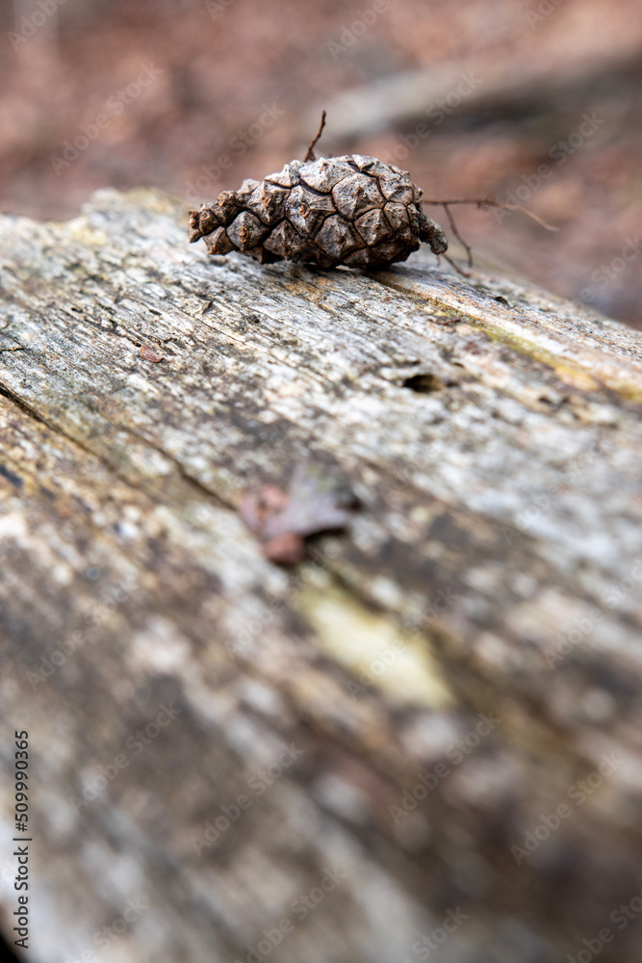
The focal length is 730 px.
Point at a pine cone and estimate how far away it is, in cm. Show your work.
Pixel: (321, 216)
Endpoints: (191, 220), (429, 218)
Apparent size = √((429 − 191)² + (220 − 218)²) = 238 px
Real size ≈ 4.8 cm
Distance = focal length × real size / apparent size = 730 × 4.8 / 238 = 14.7 cm
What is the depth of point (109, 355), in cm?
13.7
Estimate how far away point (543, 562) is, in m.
0.106
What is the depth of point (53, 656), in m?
0.108
